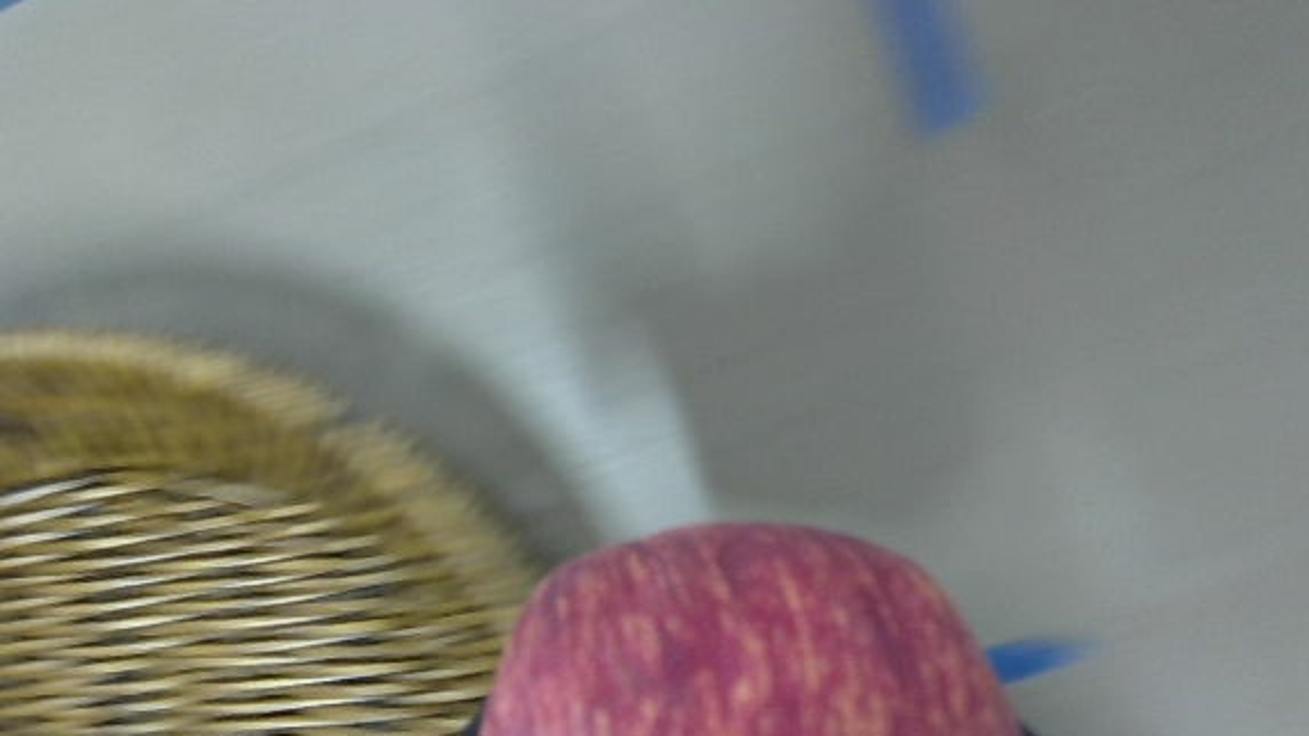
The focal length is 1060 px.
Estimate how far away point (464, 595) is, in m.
0.25
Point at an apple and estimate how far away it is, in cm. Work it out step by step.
Location: (736, 707)
Opposite edges: (487, 709), (1010, 709)
Size in the image = 1010 − 487 = 523 px
True size ≈ 5.5 cm
Depth = focal length × true size ÷ size in the image = 1060 × 5.5 ÷ 523 = 11.1 cm
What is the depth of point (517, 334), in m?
0.25
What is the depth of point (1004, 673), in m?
0.25
